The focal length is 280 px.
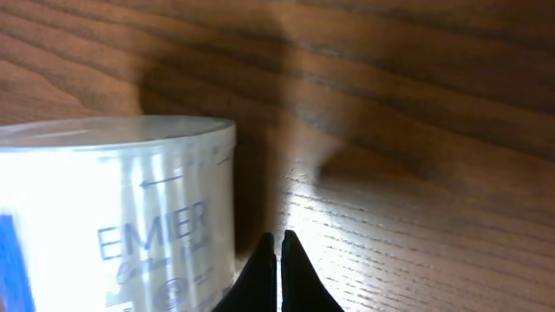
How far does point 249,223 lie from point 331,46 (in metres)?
0.09

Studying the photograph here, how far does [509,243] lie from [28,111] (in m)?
0.26

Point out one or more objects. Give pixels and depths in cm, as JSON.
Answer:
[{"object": "white bottle", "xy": [114, 216], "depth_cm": 8.4}]

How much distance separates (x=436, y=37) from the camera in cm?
9.7

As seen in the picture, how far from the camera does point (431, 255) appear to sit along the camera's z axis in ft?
0.36

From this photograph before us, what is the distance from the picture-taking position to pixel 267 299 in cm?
6.0

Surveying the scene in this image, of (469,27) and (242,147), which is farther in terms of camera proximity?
(242,147)

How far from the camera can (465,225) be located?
0.341 ft

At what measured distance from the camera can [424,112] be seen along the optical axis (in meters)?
0.10

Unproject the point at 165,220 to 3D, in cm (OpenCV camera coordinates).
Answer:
(-3.5, 2.1, 9.1)

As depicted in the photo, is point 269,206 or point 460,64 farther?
point 269,206

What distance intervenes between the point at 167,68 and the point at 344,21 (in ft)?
0.28

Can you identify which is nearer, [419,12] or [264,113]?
[419,12]

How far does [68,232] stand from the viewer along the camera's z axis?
83mm

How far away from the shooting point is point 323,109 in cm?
11.4

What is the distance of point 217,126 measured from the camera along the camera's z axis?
113 millimetres

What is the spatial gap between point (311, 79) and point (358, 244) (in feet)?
0.24

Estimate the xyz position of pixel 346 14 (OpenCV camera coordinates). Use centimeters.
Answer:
(2.7, -5.3, 10.5)
